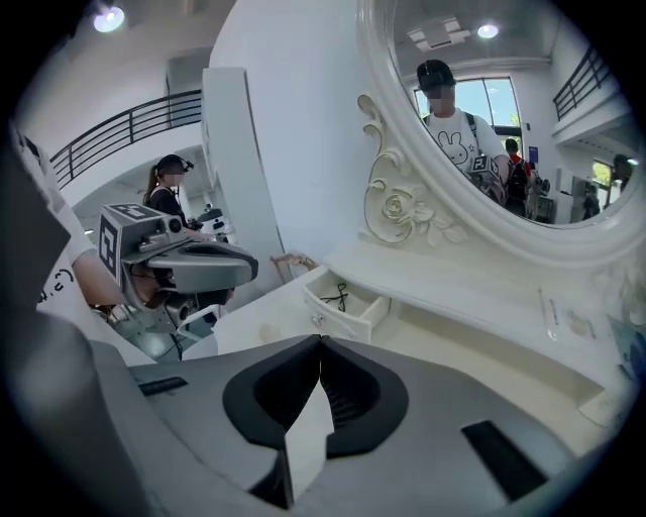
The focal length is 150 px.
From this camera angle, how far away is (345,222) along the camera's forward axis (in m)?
0.464

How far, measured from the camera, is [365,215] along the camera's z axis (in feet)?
1.103

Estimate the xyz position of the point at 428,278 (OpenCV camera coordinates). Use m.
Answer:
(0.171, 0.033, 0.215)

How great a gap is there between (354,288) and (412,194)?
216 mm

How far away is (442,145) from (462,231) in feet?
0.458

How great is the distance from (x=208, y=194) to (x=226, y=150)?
3.423m

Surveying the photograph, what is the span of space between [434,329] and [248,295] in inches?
38.76

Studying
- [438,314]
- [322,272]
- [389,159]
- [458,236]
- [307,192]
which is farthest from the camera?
[307,192]

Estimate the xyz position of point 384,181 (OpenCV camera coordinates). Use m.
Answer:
(0.123, -0.151, 0.271)

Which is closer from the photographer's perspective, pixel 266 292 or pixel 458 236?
pixel 458 236

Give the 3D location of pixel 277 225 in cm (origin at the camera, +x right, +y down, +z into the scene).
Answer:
(-28.7, -20.4, 94.0)

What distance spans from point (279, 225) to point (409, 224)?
2.636ft

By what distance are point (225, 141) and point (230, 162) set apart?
0.118 meters

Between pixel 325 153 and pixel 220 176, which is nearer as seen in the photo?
pixel 325 153

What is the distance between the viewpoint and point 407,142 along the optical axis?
192mm

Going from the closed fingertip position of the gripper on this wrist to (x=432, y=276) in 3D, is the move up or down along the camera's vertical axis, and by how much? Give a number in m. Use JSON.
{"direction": "up", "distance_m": 0.022}

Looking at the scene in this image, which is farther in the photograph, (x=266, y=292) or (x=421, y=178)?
(x=266, y=292)

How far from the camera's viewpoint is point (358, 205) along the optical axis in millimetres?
395

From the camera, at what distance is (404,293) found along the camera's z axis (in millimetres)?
198

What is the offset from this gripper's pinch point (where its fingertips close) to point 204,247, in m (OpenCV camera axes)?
(-0.132, -0.064, 0.047)

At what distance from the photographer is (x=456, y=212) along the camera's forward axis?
0.184 metres

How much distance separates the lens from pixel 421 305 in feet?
0.587

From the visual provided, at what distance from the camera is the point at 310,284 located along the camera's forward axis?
30.3 centimetres

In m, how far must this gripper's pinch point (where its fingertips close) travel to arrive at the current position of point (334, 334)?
0.163

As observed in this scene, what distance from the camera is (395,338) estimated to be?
0.744 ft

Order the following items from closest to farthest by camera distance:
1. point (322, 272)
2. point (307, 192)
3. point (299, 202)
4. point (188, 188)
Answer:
point (322, 272) → point (307, 192) → point (299, 202) → point (188, 188)

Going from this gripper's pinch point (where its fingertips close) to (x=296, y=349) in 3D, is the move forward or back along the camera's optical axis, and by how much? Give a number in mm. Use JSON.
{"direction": "back", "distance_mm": 22}
